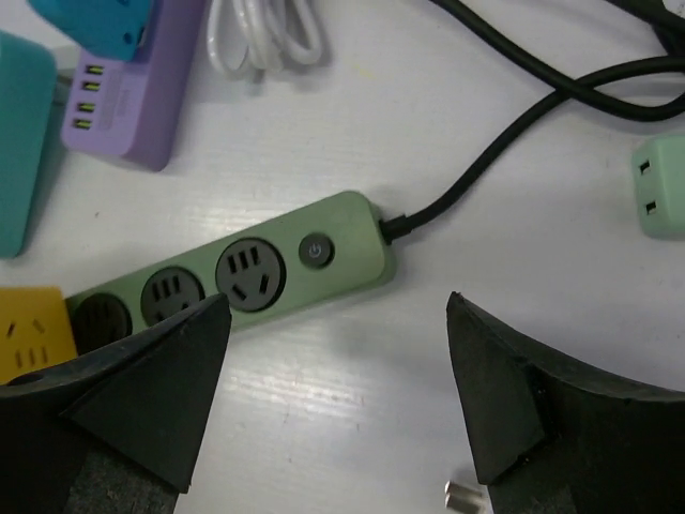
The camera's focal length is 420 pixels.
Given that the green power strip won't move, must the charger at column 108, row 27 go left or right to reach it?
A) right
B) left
A
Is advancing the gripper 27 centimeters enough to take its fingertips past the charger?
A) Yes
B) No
A
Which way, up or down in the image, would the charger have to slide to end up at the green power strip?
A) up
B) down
B
